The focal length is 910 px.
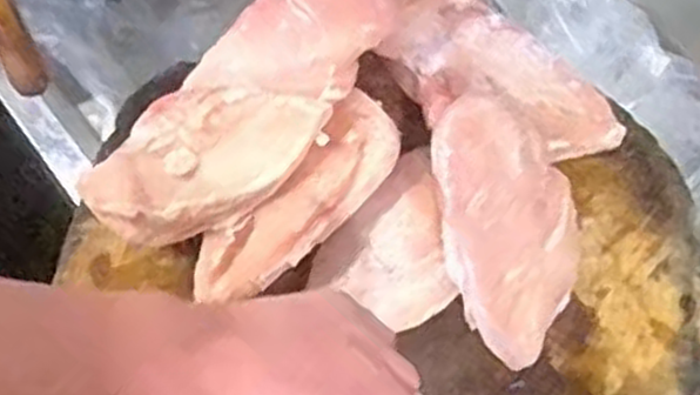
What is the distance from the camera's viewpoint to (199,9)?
890 mm

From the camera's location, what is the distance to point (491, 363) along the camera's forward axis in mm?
572

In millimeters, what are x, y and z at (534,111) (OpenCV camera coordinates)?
(121, -56, 591)

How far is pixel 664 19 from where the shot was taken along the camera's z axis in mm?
767

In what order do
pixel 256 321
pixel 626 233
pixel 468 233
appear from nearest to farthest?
pixel 256 321
pixel 468 233
pixel 626 233

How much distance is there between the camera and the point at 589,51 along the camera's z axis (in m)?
0.755

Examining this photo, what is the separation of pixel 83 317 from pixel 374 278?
211 mm

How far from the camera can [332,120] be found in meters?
0.577

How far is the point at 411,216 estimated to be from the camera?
57.0cm

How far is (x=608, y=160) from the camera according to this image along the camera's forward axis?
0.607 meters

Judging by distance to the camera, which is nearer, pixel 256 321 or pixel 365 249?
pixel 256 321

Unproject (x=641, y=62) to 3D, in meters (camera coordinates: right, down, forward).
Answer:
(0.239, -0.110, 0.739)

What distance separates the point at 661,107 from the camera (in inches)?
27.57

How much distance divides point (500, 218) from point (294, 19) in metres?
0.184

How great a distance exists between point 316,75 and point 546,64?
0.518 feet

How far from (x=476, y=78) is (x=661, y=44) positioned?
242mm

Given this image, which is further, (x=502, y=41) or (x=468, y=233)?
(x=502, y=41)

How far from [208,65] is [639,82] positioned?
1.140 ft

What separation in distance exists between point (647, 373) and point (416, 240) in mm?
166

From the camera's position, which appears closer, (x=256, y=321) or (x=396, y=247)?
(x=256, y=321)

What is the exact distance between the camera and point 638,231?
0.595 metres

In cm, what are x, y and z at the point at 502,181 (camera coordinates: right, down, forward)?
(9.0, -0.9, 53.7)

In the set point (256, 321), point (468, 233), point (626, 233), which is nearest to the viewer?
point (256, 321)
